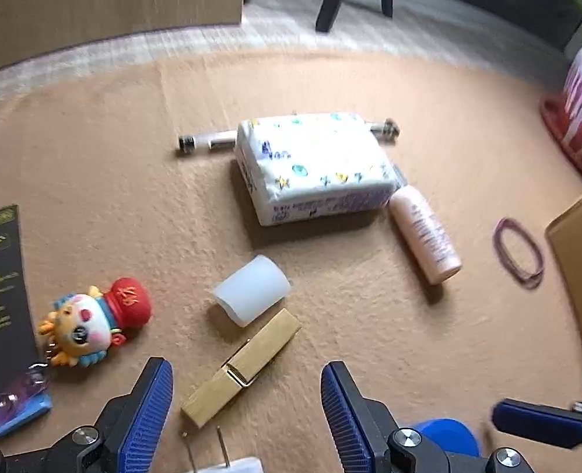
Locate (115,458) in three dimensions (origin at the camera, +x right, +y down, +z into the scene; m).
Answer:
(-0.039, 0.051, 0.064)

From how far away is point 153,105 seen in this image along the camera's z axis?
0.212m

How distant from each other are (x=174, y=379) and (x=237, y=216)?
0.089 m

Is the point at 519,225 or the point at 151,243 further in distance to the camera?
the point at 519,225

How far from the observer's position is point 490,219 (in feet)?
0.781

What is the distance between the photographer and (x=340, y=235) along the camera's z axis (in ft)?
0.643

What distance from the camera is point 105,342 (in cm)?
12.7

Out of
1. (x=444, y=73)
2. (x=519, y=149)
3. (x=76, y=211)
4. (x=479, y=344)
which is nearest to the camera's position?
(x=76, y=211)

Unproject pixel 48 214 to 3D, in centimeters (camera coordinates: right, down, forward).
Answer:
(-12.8, -1.4, 16.0)

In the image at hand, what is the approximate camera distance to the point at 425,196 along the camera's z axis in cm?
22.9

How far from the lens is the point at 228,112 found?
222 mm

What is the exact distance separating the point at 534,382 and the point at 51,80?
0.406 m

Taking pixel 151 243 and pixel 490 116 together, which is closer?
pixel 151 243

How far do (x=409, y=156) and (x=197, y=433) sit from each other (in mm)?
218

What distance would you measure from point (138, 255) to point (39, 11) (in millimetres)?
230

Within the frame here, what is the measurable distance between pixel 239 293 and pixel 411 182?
14.4cm

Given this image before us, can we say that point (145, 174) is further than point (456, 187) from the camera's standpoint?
No

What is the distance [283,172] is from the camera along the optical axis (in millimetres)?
172

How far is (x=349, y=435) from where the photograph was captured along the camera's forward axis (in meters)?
0.085

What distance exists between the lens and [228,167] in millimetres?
200

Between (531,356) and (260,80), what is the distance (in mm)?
270

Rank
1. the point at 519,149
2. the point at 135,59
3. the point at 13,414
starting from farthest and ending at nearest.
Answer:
the point at 519,149
the point at 135,59
the point at 13,414

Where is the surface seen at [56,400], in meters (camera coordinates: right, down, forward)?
(-0.101, 0.071, 0.121)
